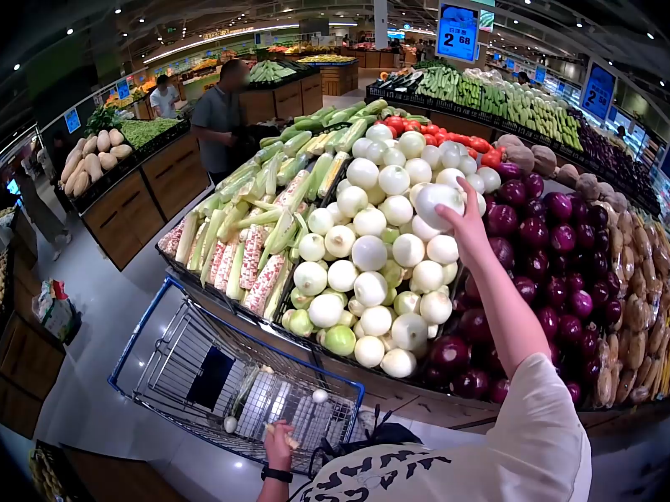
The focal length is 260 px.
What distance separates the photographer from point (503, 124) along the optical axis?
2178 millimetres

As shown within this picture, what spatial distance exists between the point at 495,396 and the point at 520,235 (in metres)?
0.443

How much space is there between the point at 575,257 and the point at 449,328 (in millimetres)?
526

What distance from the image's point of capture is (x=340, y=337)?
650 millimetres

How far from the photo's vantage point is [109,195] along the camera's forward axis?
5.326 feet

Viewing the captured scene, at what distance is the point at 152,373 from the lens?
2.065 ft

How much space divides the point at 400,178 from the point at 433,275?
290 millimetres

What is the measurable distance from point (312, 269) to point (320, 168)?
398mm

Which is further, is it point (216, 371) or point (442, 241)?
point (216, 371)

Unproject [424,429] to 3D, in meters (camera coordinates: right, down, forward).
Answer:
(0.539, 1.114, 1.248)

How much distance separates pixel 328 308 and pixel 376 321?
0.130 meters

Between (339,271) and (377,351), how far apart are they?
0.791 ft

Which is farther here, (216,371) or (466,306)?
(216,371)

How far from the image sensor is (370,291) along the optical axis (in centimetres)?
63.1

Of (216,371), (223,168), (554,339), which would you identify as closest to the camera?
(554,339)

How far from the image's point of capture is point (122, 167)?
1.714 metres

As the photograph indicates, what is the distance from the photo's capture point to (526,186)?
69.6 centimetres

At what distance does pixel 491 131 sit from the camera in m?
2.449

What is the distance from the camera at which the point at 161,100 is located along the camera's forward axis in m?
2.544

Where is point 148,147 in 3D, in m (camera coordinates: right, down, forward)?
(-1.906, -1.029, 1.944)

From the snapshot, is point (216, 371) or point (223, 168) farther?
point (223, 168)

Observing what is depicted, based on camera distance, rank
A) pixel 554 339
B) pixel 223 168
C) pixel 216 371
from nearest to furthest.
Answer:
pixel 554 339, pixel 216 371, pixel 223 168

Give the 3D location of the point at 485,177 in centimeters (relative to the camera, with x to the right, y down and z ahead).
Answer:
(47.9, -23.2, 69.7)
